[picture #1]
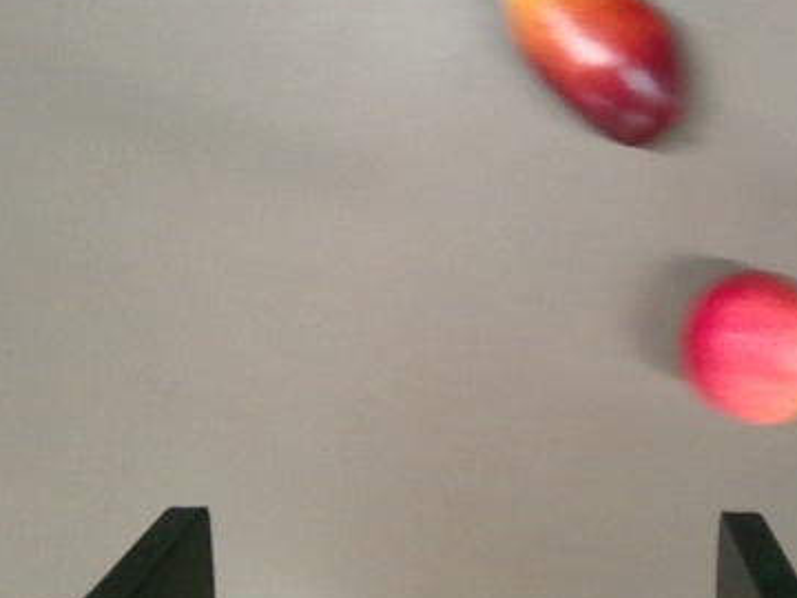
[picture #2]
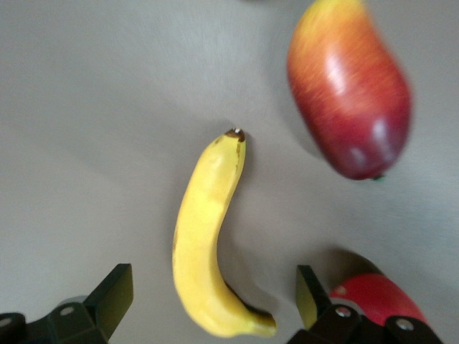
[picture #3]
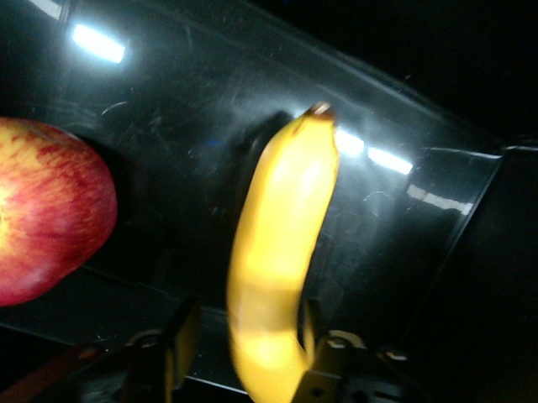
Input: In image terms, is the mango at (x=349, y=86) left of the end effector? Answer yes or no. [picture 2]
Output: no
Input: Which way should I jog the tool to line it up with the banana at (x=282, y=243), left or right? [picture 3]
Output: right
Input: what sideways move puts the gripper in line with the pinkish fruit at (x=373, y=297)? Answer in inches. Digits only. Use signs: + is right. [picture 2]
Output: +4.5
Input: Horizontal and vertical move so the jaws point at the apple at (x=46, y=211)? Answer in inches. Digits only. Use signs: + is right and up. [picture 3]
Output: [-2.8, +2.5]
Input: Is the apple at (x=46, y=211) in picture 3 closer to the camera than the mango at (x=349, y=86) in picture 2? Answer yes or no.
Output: yes
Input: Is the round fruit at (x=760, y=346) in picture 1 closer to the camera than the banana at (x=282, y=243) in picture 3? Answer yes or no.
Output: no
